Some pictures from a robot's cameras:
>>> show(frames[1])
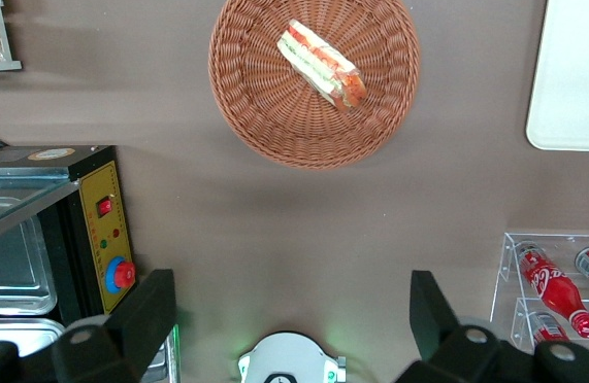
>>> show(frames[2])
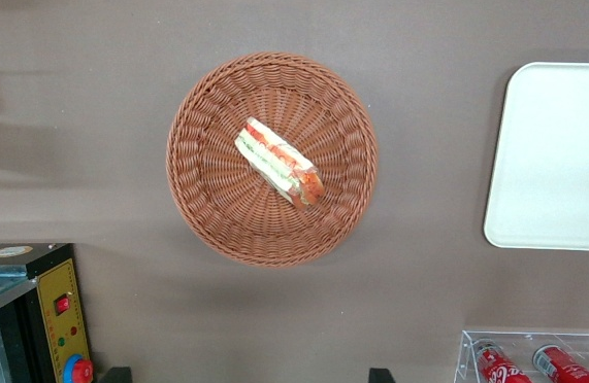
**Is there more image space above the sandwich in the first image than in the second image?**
no

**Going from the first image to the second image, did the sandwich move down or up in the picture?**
down

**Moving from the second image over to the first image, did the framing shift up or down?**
down

